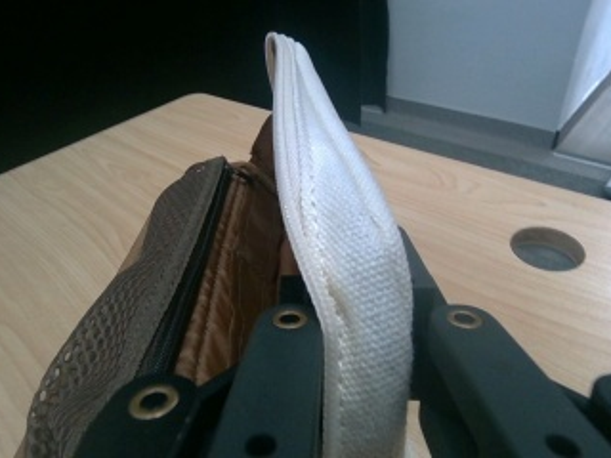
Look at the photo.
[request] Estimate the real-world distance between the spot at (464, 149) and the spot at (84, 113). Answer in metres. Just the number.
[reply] 1.372
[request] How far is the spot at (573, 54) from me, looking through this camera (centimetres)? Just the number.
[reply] 138.6
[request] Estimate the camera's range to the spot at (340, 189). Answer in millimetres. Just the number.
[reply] 85
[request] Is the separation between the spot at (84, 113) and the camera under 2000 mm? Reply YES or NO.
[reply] YES.
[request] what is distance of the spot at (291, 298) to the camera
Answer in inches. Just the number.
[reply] 3.1
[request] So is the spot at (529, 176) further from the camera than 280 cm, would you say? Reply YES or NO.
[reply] NO.
